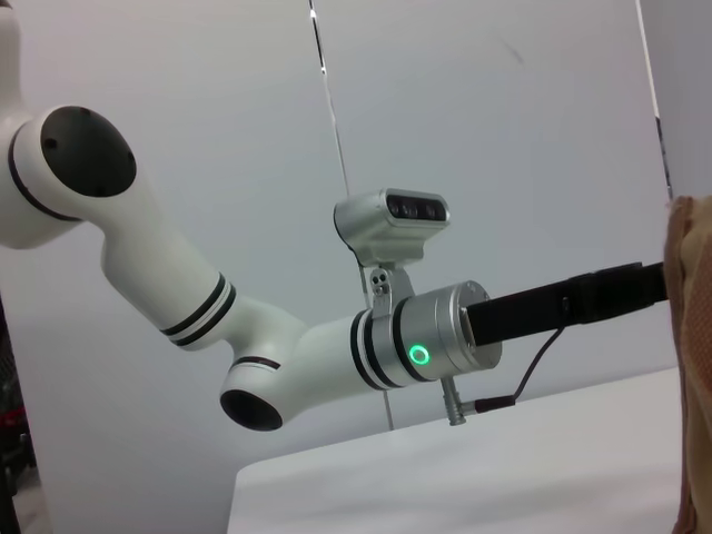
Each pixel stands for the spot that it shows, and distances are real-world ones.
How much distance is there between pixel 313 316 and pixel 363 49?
331 mm

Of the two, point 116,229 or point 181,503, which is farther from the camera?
point 181,503

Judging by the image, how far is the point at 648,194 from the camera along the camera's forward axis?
860 millimetres

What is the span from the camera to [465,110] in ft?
2.742

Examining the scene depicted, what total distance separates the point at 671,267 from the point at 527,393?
24.02 inches

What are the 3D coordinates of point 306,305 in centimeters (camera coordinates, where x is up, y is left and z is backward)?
(-4.5, 7.0, -81.9)

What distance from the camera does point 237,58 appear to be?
80.8 centimetres

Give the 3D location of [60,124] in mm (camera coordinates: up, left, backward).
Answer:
(96, 201, -451)

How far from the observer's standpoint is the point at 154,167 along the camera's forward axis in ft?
2.618

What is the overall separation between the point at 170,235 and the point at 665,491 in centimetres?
45.9

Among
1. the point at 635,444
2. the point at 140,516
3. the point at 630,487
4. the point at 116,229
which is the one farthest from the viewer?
the point at 140,516

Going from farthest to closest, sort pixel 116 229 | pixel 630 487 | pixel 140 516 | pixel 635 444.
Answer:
pixel 140 516, pixel 635 444, pixel 630 487, pixel 116 229

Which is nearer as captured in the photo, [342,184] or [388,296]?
[388,296]

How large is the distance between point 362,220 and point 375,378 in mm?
120

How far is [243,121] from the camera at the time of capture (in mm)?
809

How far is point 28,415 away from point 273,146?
41.4 centimetres

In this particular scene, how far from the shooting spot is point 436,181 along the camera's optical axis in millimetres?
834

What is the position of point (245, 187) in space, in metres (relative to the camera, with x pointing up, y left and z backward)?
(0.098, 0.142, -0.809)

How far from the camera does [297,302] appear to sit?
818 millimetres

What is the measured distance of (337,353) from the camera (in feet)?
1.705

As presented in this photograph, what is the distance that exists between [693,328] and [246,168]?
24.91 inches

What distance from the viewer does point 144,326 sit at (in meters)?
0.778

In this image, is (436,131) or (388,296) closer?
(388,296)
